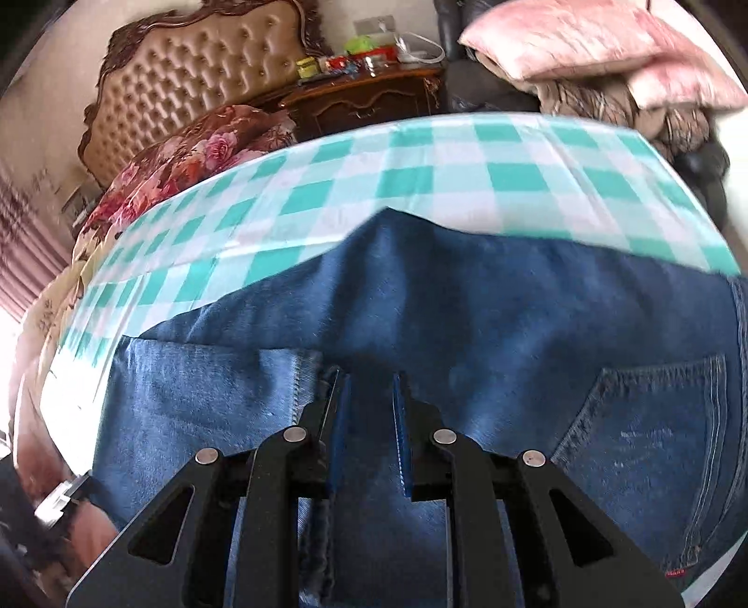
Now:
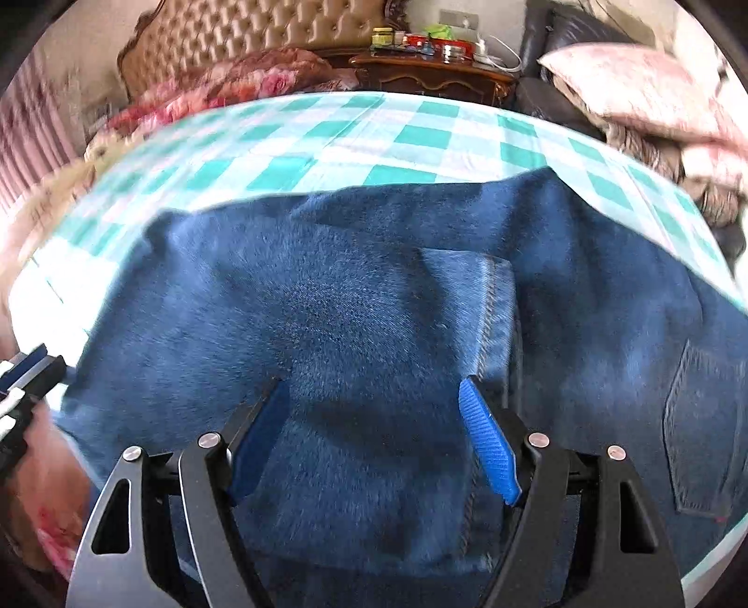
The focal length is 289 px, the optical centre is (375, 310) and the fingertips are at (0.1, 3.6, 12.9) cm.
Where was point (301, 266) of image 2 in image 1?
[192, 380]
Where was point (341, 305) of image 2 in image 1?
[214, 407]
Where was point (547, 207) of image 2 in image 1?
[381, 262]
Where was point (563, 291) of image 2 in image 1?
[390, 360]
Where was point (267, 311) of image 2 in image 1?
[179, 416]
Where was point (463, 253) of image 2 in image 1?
[282, 351]
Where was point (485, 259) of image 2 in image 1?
[295, 355]
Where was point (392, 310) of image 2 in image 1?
[240, 408]
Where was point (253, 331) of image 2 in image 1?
[173, 430]
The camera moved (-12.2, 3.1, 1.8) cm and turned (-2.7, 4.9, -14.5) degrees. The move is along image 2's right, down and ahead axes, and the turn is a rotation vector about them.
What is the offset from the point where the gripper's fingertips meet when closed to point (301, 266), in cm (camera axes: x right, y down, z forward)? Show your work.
Same point in image 1: (192, 380)
Lens distortion: too large to triangulate
Depth ≈ 15.3 cm
Right of the camera = (x - centre x) * depth / focal length = (301 - 375) * 15.3 / 289 = -3.9 cm
Down from the camera = (y - centre y) * depth / focal length = (266 - 310) * 15.3 / 289 = -2.3 cm
From the fingertips = (right, down, depth) - fingertips = (-3.9, -2.3, 15.3) - (0.1, 3.6, 12.9) = (-4.0, -5.9, 2.4) cm
Would closing now pinch that exact spot? no
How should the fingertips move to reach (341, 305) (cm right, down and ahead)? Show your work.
Same point in image 1: (214, 407)
Lens distortion: too large to triangulate
Depth ≈ 14.2 cm
Right of the camera = (x - centre x) * depth / focal length = (341 - 375) * 14.2 / 289 = -1.7 cm
Down from the camera = (y - centre y) * depth / focal length = (305 - 310) * 14.2 / 289 = -0.2 cm
From the fingertips = (right, down, depth) - fingertips = (-1.7, -0.2, 14.2) - (0.1, 3.6, 12.9) = (-1.8, -3.8, 1.3) cm
Would closing now pinch that exact spot? no
